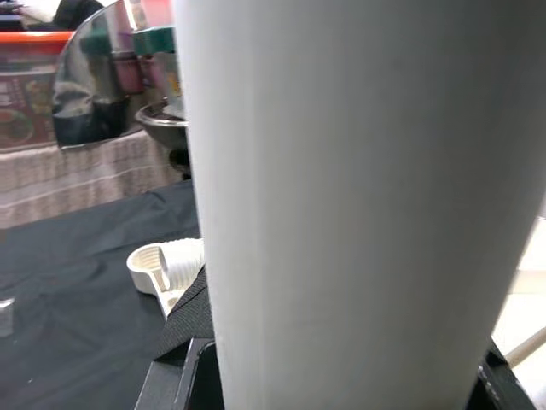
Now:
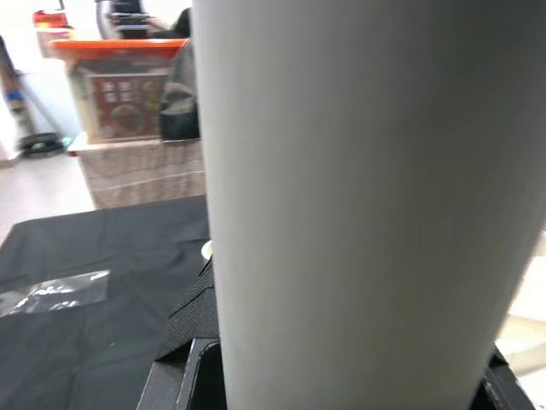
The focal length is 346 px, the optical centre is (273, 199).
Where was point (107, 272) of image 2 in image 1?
[11, 300]
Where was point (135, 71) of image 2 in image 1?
[14, 69]
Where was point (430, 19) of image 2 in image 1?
out of view
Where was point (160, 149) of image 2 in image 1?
[59, 157]
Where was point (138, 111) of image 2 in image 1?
[24, 116]
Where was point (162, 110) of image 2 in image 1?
[54, 113]
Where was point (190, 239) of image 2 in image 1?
[109, 248]
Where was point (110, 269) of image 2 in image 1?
[14, 297]
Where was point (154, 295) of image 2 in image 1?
[76, 315]
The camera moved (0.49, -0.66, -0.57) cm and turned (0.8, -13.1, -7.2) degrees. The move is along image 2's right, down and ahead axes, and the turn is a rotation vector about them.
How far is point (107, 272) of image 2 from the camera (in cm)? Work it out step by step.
Match in image 1: (11, 300)
Lens distortion: small
With the camera's turn undone = (11, 300) rotated by (-0.8, 13.1, 7.2) degrees = (109, 267)
Shift in y = 267 - 272 = -5 px, too small to triangulate
Estimated depth ≈ 45.2 cm
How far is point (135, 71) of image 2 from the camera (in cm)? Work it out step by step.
Match in image 1: (14, 69)
Lens distortion: small
With the camera's turn undone = (14, 69) rotated by (-0.8, 13.1, 7.2) degrees = (137, 67)
Shift in y = 67 - 71 = -4 px, too small to triangulate
Estimated depth ≈ 92.6 cm
